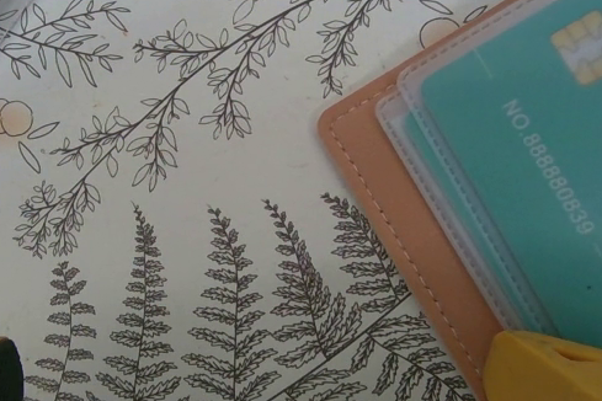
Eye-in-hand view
Does aligning the hand with the teal credit card @ (543, 166) involve moving right? Reply YES or NO.
YES
fingers to the card holder @ (392, 206) how far
Measure in m. Leave out the unit.
0.042
How far is it, along the gripper's heading, from the fingertips to the teal credit card @ (543, 166)? Measure in m. Leave out the unit.
0.013
How much higher or lower than the tool line is the teal credit card @ (543, 166), as seen by the wrist camera? Measure in m. Leave out the unit. Positive means up.
0.035
